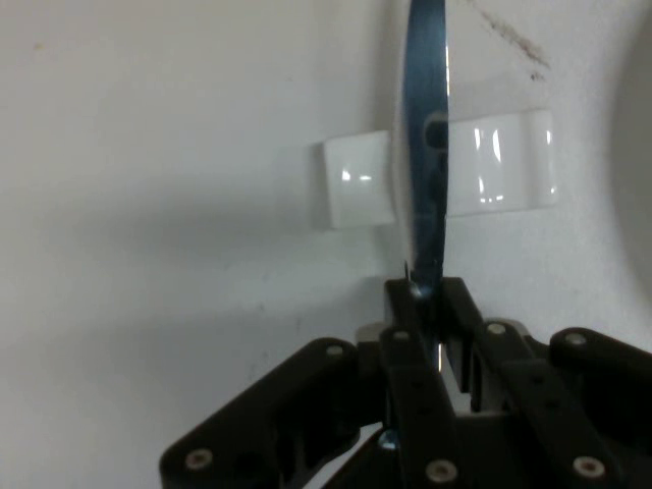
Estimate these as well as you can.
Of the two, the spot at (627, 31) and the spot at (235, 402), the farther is the spot at (627, 31).
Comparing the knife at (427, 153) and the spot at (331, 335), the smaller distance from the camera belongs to the knife at (427, 153).
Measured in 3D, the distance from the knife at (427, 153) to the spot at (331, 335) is 8 cm.
